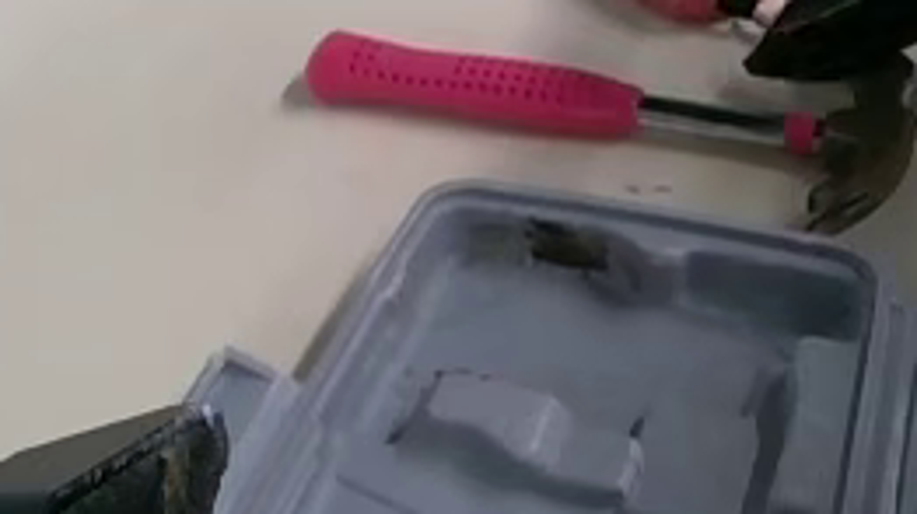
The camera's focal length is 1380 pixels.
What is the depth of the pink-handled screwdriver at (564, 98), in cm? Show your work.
Physical size ≈ 15.1 cm
Edge pixels: (310, 64), (820, 133)
Size in pixels = √((820 − 310)² + (133 − 64)²) = 515 px
Depth = focal length × physical size ÷ size in pixels = 1380 × 15.1 ÷ 515 = 40.5 cm
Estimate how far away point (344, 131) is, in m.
0.405
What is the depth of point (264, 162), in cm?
39.4
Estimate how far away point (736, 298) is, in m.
0.333
